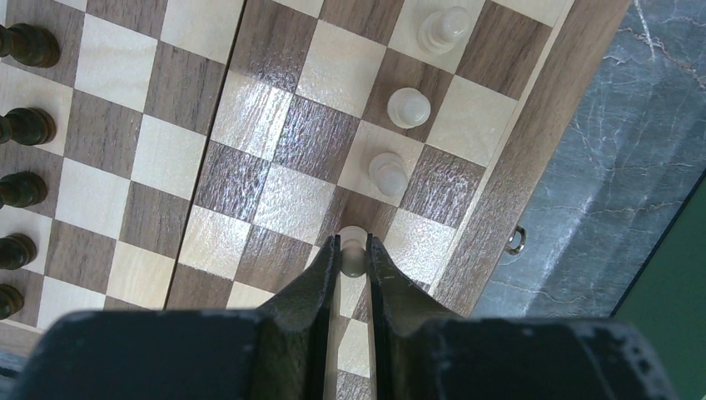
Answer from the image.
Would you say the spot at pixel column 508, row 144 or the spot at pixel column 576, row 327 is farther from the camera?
The spot at pixel column 508, row 144.
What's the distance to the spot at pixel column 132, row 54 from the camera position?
Approximately 0.145 m.
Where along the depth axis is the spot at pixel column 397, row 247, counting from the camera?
Approximately 0.168 m.
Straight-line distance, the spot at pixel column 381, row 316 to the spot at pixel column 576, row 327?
Approximately 0.045 m.
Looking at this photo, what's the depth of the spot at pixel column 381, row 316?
Approximately 0.074 m.
